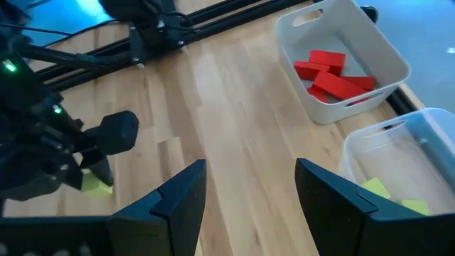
Q: sideways + vertical offset from gripper axis to the white bin at (x=387, y=52)
Options: right 9 inches, down 2 inches | left 9 inches, down 2 inches | right 9 inches, up 2 inches | left 9 inches, up 2 inches
A: right 9 inches, up 2 inches
Q: how far is the white bin at (x=387, y=52) in front of gripper along the direction its pointing
Options: 10 inches | 5 inches | 21 inches | 41 inches
A: 10 inches
